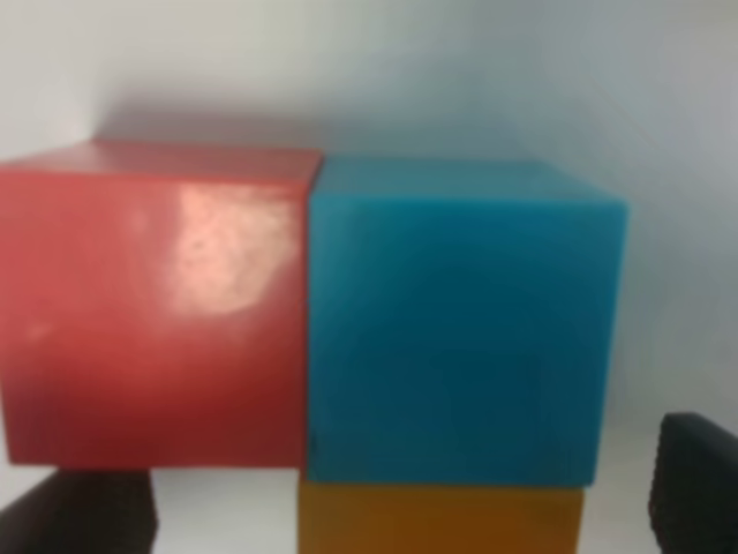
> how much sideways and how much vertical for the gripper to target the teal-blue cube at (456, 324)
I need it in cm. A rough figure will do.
right by 1 / up by 3
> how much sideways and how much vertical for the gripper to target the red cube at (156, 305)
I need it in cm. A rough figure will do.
left by 3 / up by 3
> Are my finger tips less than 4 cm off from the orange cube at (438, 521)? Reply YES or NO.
YES
